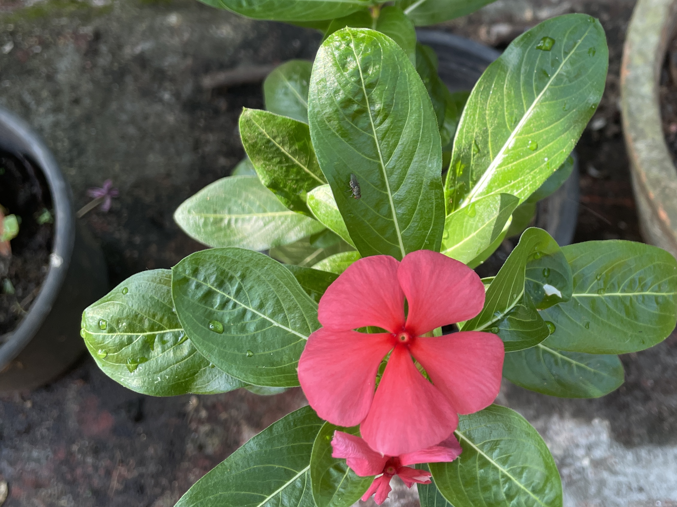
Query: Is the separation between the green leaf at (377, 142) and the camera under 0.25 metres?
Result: Nope
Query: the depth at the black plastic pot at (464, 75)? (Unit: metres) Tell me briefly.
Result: The depth is 0.750 metres.
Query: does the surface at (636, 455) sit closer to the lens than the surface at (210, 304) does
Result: Nope
